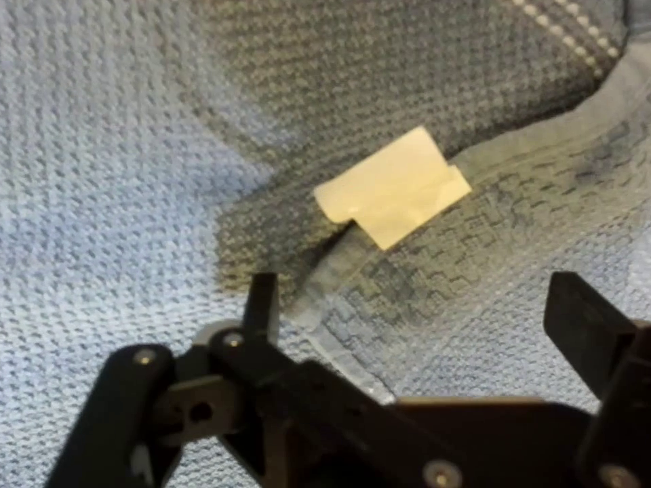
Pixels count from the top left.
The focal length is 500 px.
Q: From where this photo was taken, how far away is the spot at 190,394?
A: 111 millimetres
Q: The towel at 76,204 from the spot at 223,85, distance?
A: 59 millimetres
Q: Between the spot at 449,364 and the towel at 76,204, which is further from where the shot was taken?
A: the spot at 449,364
Q: For this image, determine the depth of the spot at 194,135.
A: 153 millimetres
Q: Distance of the spot at 561,56 from camera < 100 millimetres? Write 1 for yes and 0 for no.
A: 0
Q: Find the distance between the spot at 28,143 and the camera.
A: 146 millimetres
